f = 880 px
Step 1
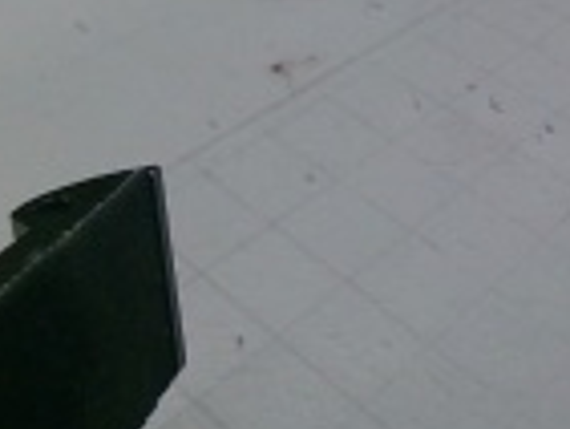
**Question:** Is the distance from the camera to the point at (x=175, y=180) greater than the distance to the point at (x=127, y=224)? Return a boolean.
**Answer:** True

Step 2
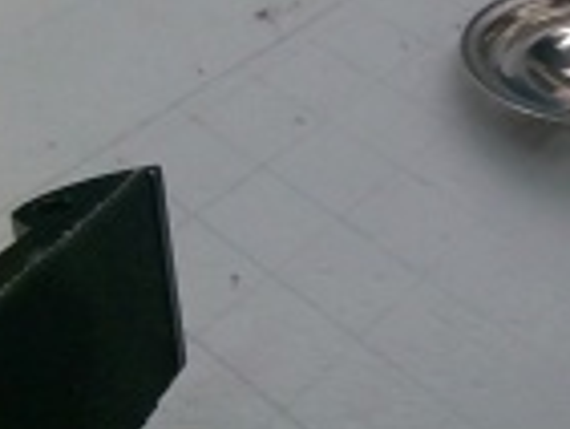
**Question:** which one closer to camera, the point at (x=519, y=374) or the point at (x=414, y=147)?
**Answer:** The point at (x=519, y=374).

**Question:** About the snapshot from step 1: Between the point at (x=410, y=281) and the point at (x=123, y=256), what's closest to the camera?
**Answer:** The point at (x=123, y=256).

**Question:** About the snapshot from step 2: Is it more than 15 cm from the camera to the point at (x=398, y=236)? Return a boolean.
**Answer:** True

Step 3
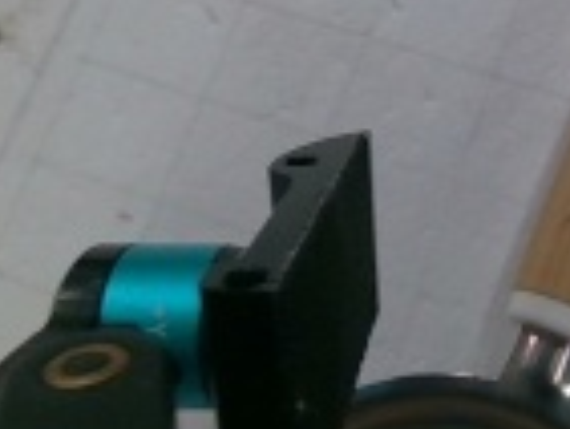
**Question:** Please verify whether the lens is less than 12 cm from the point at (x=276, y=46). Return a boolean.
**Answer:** False

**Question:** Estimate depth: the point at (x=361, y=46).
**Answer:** 15.5 cm.

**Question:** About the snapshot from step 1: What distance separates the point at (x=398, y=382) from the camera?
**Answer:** 17.3 cm.

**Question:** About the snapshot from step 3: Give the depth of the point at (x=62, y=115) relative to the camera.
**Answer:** 16.7 cm.

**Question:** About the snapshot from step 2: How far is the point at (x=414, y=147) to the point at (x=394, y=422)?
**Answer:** 7.0 cm.

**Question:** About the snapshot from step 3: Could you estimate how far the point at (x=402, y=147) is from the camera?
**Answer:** 14.9 cm.

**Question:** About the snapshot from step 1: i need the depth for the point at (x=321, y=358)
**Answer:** 17.8 cm.

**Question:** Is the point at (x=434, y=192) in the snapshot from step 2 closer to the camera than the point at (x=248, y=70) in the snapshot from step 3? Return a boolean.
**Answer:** False

